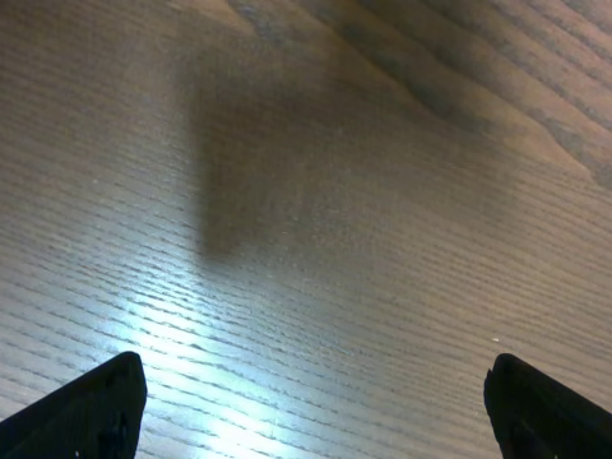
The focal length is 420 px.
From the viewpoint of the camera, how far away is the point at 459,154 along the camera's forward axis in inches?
6.98

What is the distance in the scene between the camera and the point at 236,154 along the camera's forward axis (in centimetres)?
16.7

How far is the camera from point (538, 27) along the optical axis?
17.4 centimetres

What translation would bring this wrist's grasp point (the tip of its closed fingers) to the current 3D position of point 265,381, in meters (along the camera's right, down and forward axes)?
(-0.018, 0.033, 0.085)

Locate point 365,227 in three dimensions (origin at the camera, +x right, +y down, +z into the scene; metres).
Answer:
(0.025, -0.001, 0.177)

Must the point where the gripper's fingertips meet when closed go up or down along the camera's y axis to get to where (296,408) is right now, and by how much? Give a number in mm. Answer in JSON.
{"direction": "down", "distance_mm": 46}

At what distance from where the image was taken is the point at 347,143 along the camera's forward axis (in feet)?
0.562

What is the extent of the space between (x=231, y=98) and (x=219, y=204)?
0.138 ft

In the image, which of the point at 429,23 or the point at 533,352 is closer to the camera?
the point at 429,23

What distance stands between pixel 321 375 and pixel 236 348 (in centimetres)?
4.0

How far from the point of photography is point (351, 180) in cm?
17.3

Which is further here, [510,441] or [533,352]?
[533,352]

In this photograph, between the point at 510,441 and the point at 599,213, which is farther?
the point at 599,213

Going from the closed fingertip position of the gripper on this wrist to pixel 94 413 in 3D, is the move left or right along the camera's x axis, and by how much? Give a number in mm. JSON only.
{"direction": "left", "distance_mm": 41}

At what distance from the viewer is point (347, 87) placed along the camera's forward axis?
0.552 feet

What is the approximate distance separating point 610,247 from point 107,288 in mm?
225

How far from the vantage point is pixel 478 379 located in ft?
0.630

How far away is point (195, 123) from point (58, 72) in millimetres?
53

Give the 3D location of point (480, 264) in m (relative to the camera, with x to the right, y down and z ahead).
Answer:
(0.078, 0.016, 0.185)

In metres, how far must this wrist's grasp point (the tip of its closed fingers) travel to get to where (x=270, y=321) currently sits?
0.084

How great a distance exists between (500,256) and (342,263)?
7.3 cm

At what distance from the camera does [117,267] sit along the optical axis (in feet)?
0.548

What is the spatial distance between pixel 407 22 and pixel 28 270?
0.181 metres

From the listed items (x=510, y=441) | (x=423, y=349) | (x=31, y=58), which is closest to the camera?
(x=510, y=441)

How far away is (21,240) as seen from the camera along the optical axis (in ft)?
0.530

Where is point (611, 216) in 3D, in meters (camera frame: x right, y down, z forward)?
(0.142, -0.006, 0.189)

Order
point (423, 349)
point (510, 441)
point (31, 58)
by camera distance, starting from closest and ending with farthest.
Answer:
point (510, 441)
point (31, 58)
point (423, 349)
